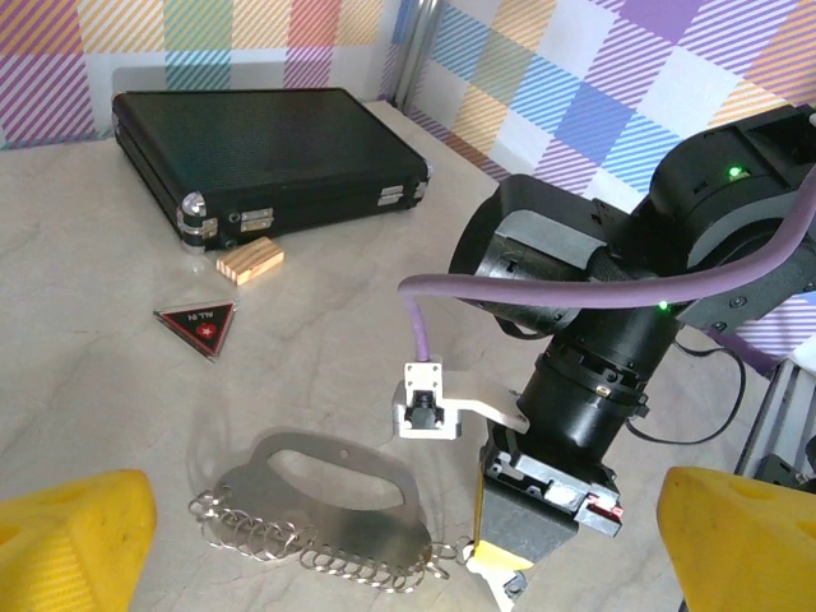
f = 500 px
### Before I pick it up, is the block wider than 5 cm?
No.

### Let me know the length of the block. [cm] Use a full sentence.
The actual length of the block is close to 6.1 cm.

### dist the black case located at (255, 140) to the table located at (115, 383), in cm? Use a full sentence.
distance from the black case to the table is roughly 28.2 cm

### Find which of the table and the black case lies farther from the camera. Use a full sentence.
Of the table and the black case, the more remote from the camera is the black case.

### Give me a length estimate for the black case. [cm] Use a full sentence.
The estimate for the length of the black case is 31.8 cm.

